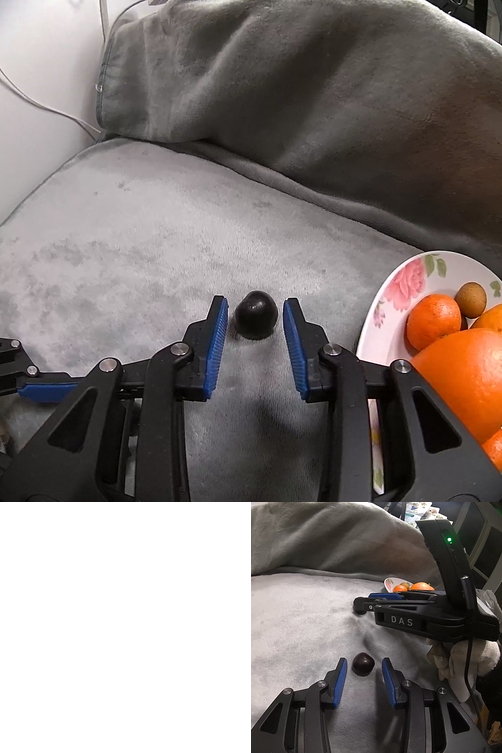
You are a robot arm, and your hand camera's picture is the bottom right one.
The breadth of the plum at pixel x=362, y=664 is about 2.3 cm.
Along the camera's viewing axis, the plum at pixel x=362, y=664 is 11.9 cm out.
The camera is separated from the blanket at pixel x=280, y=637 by 11.9 cm.
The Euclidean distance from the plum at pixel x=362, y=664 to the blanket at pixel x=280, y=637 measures 10.5 cm.
